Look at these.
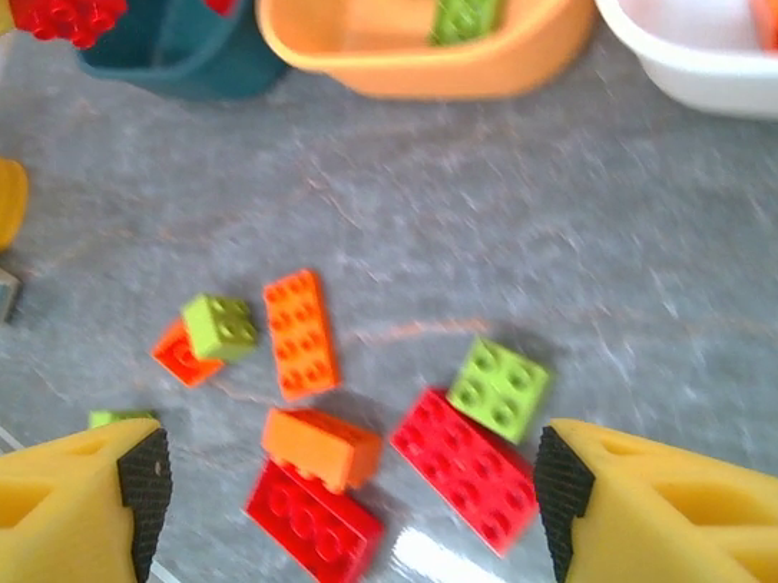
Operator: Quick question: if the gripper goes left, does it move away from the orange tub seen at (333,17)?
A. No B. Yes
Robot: A
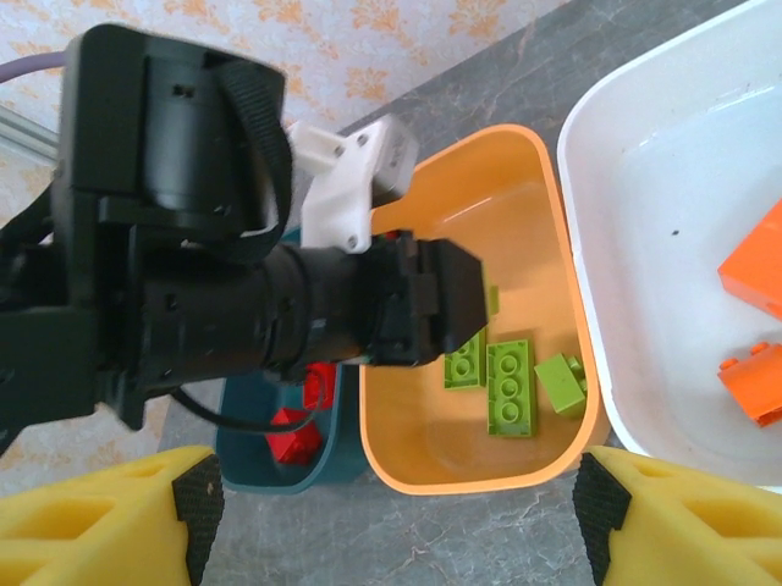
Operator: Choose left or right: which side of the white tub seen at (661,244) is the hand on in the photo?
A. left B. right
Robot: A
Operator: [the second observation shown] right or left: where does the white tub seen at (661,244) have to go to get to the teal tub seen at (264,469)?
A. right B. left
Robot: B
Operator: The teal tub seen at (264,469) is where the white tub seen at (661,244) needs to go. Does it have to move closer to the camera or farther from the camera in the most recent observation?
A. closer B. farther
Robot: B
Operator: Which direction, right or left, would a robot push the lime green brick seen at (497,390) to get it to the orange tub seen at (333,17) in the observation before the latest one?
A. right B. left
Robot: B
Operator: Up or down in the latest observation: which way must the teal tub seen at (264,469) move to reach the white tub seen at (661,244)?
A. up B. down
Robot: A
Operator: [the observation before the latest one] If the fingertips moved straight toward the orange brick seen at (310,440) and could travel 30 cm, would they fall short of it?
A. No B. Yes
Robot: A
